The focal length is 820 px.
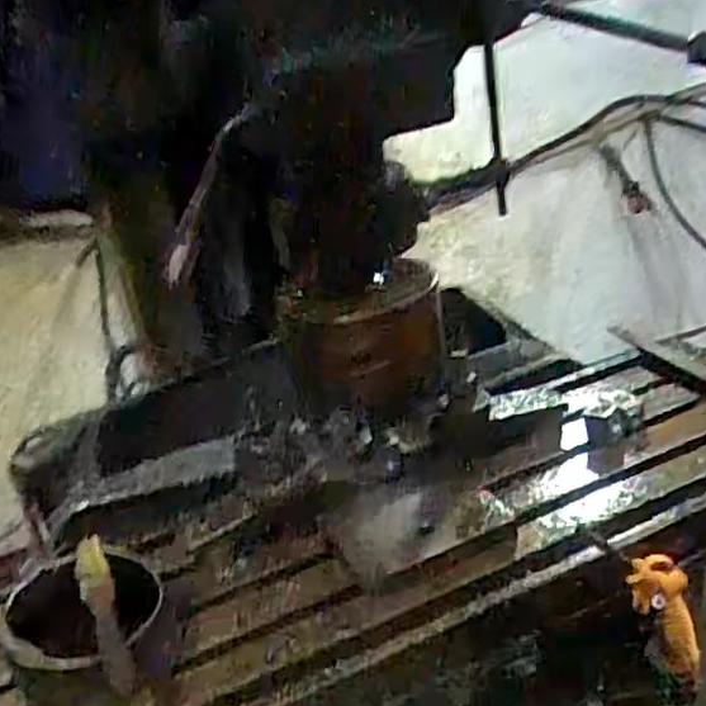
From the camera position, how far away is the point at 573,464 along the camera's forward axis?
0.702m

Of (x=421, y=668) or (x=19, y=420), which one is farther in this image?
(x=19, y=420)

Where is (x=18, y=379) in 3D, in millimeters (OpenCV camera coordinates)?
(-742, 60, 1842)

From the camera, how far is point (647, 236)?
2246 millimetres

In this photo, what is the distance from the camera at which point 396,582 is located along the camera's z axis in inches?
23.41

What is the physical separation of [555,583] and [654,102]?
1769 millimetres

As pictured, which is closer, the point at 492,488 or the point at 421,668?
the point at 421,668

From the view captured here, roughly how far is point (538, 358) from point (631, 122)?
1.358 metres

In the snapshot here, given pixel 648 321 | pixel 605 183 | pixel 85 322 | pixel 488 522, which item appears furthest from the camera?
pixel 648 321

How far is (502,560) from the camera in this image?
1.973ft

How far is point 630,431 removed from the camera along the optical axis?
746mm

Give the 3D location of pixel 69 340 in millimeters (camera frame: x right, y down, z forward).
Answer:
(-621, -27, 1818)

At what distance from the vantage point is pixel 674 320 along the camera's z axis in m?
2.498

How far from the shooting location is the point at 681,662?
662 millimetres

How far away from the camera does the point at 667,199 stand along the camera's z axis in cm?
217.6

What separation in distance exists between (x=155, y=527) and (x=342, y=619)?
26.0 centimetres

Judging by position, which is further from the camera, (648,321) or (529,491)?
(648,321)

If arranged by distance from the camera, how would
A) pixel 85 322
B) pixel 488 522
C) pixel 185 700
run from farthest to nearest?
1. pixel 85 322
2. pixel 488 522
3. pixel 185 700

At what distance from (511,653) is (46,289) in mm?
1385

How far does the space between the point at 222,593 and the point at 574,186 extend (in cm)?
163.7

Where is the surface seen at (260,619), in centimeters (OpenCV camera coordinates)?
(-6.9, 19.9, 61.1)

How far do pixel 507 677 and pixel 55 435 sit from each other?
538mm

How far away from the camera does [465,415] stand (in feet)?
2.349
